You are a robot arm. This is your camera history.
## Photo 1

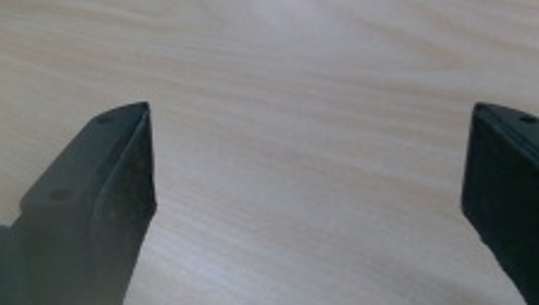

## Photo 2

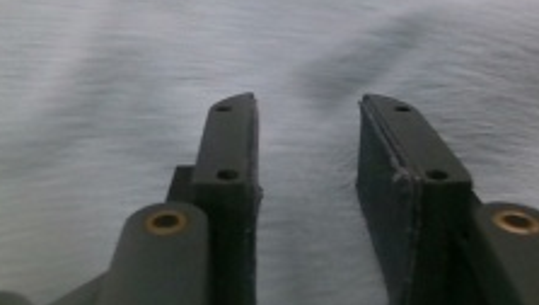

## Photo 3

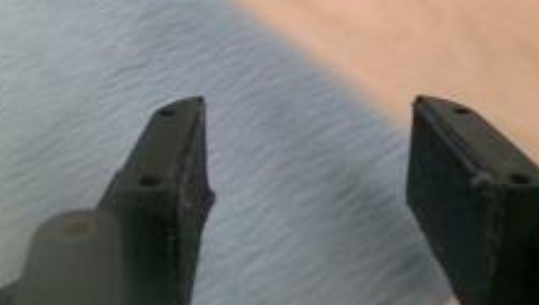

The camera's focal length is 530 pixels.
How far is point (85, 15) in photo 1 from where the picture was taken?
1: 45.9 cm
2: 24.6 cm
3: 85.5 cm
2
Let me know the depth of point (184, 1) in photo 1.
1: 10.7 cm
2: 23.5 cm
2
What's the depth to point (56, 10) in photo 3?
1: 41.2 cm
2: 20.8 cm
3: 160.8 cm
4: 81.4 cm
2
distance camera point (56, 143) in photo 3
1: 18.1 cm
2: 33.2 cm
1
